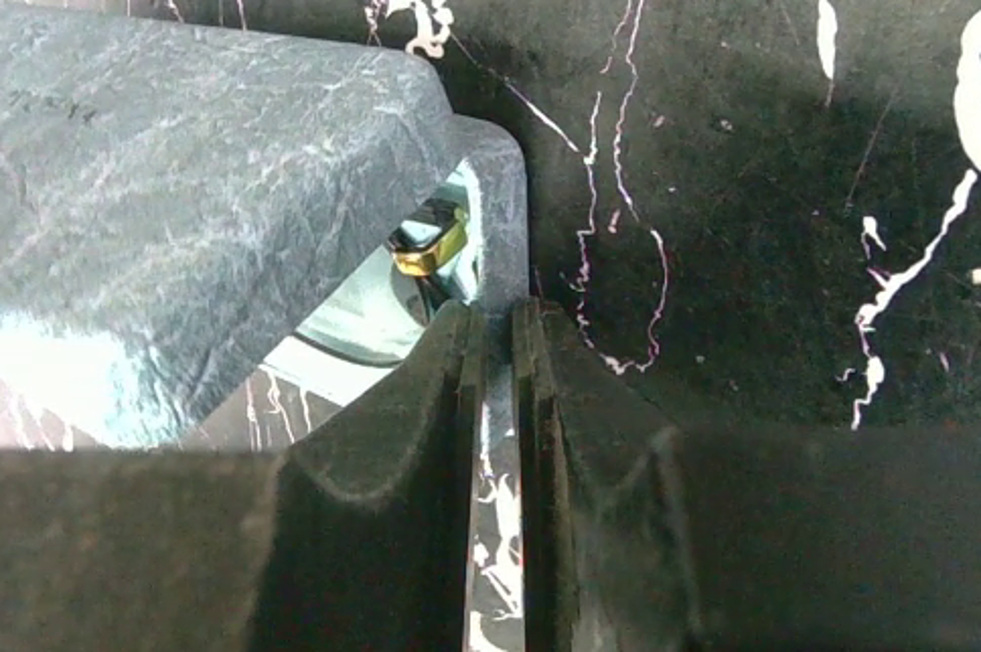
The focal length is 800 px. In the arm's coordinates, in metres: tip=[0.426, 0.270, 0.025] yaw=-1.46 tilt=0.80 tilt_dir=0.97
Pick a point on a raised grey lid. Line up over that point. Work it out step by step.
Raised grey lid: at (134, 173)
Going straight down, the gripper lands at: (480, 297)
Gap right in the picture: about -0.029 m
Gap up in the picture: about 0.031 m
Picture right, in the arm's axes = (cos(yaw), sin(yaw)) = (cos(-1.46), sin(-1.46)) = (0.111, -0.994)
Picture up, in the arm's axes = (-sin(yaw), cos(yaw)) = (0.994, 0.111)
Move = gap right * picture right + gap up * picture up = -0.029 * (0.111, -0.994) + 0.031 * (0.994, 0.111) = (0.028, 0.032) m
Goal = tip + move = (0.426, 0.270) + (0.028, 0.032) = (0.454, 0.302) m
Length of the move = sqrt(0.028^2 + 0.032^2) = 0.043 m
Lined up before moving (within 0.02 m)? 0.043 >= 0.02, so no
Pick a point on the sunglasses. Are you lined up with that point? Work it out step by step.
Sunglasses: at (422, 243)
Going straight down, the gripper lands at: (480, 297)
Gap right in the picture: about -0.014 m
Gap up in the picture: about 0.008 m
Picture right, in the arm's axes = (cos(yaw), sin(yaw)) = (cos(-1.46), sin(-1.46)) = (0.111, -0.994)
Picture up, in the arm's axes = (-sin(yaw), cos(yaw)) = (0.994, 0.111)
Move = gap right * picture right + gap up * picture up = -0.014 * (0.111, -0.994) + 0.008 * (0.994, 0.111) = (0.006, 0.015) m
Goal = tip + move = (0.426, 0.270) + (0.006, 0.015) = (0.432, 0.285) m
Length of the move = sqrt(0.006^2 + 0.015^2) = 0.016 m
Lined up (within 0.02 m)? 0.016 < 0.02, so yes
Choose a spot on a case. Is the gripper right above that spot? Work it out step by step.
Case: at (503, 203)
Going straight down, the gripper lands at: (480, 297)
Gap right in the picture: about 0.005 m
Gap up in the picture: about 0.021 m
Picture right, in the arm's axes = (cos(yaw), sin(yaw)) = (cos(-1.46), sin(-1.46)) = (0.111, -0.994)
Picture up, in the arm's axes = (-sin(yaw), cos(yaw)) = (0.994, 0.111)
Move = gap right * picture right + gap up * picture up = 0.005 * (0.111, -0.994) + 0.021 * (0.994, 0.111) = (0.021, -0.003) m
Goal = tip + move = (0.426, 0.270) + (0.021, -0.003) = (0.447, 0.267) m
Length of the move = sqrt(0.021^2 + (-0.003)^2) = 0.021 m
Lined up (within 0.02 m)? 0.021 >= 0.02, so no
